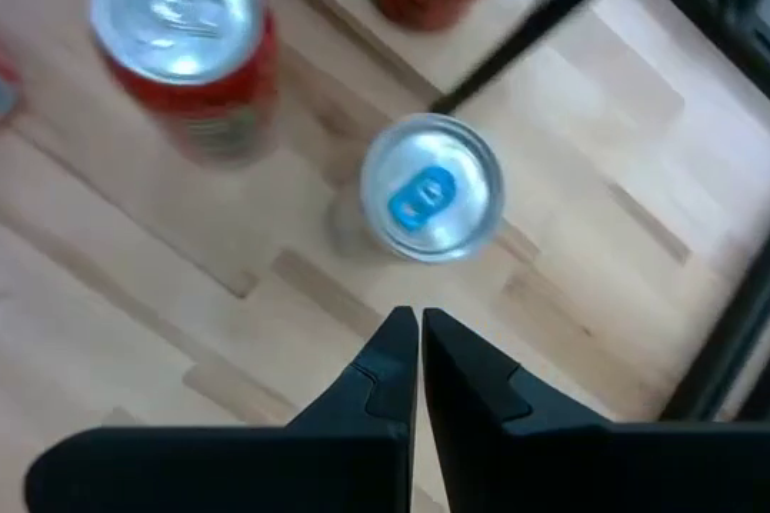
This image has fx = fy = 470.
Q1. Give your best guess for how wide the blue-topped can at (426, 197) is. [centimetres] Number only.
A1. 5.3

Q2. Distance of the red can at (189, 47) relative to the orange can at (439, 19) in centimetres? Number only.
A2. 13.1

